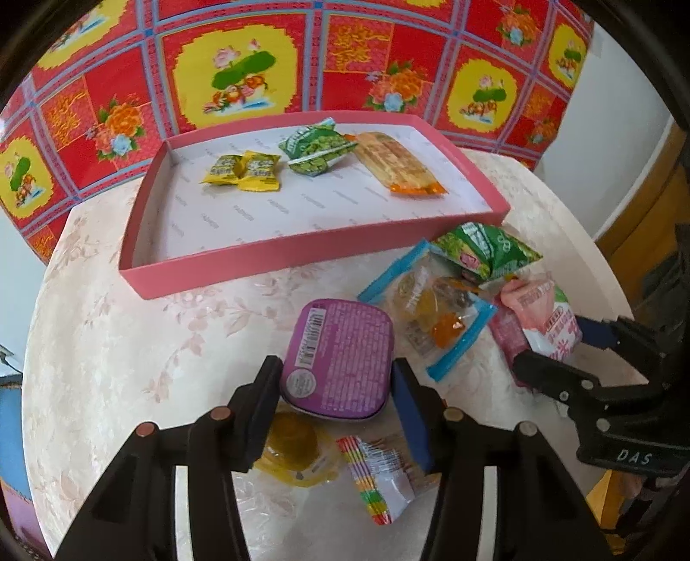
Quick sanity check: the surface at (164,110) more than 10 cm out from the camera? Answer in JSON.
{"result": true}

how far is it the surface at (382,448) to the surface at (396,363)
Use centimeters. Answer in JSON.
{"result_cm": 4}

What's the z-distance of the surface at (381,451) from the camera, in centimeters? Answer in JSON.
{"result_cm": 10}

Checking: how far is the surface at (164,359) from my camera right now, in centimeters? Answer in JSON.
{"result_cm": 12}

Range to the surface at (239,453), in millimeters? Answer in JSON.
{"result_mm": 62}

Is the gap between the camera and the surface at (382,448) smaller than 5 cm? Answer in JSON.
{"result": false}

